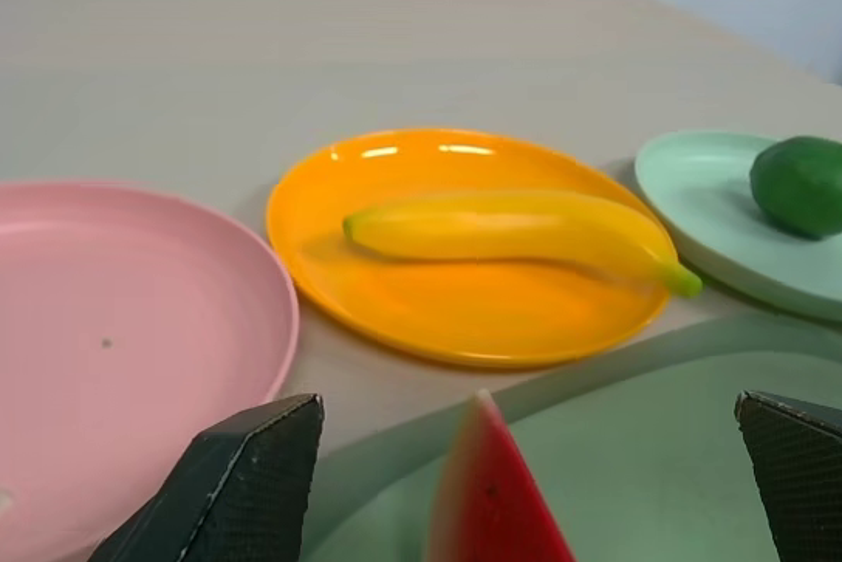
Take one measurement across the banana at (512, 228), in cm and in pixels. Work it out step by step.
Physical span ~ 14.0 cm
Edge pixels: (366, 209), (671, 250)
Span in the image = sqrt((671 - 366)**2 + (250 - 209)**2) = 308 px
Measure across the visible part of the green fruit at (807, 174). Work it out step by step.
Physical span ~ 6.0 cm
Edge pixels: (789, 140), (839, 232)
Span in the image = sqrt((839 - 789)**2 + (232 - 140)**2) = 105 px
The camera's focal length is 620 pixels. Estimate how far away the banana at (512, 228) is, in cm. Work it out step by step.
Distance = focal length * physical span / span in the image = 620 * 14.0 / 308 = 28.2 cm
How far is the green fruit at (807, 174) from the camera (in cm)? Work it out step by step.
Distance = focal length * physical span / span in the image = 620 * 6.0 / 105 = 35.4 cm
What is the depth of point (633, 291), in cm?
28.8
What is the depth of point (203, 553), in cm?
6.1
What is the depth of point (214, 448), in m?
0.07
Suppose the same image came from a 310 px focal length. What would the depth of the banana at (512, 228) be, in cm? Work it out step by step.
Distance = focal length * physical span / span in the image = 310 * 14.0 / 308 = 14.1 cm
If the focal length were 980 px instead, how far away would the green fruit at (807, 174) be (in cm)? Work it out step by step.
Distance = focal length * physical span / span in the image = 980 * 6.0 / 105 = 56.0 cm
